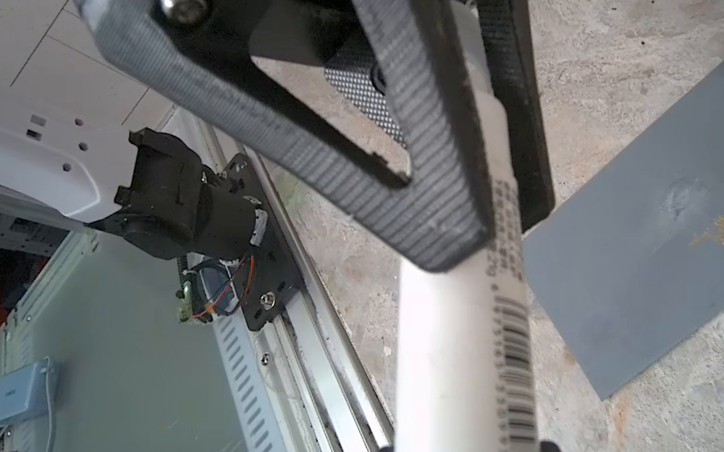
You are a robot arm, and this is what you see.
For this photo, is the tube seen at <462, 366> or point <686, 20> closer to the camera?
The tube seen at <462, 366>.

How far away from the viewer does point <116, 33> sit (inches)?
3.8 in.

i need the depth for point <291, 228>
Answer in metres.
0.517 m.

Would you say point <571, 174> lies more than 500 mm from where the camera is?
Nope.

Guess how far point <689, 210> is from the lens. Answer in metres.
0.264 m.

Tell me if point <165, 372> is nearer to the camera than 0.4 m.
Nope.

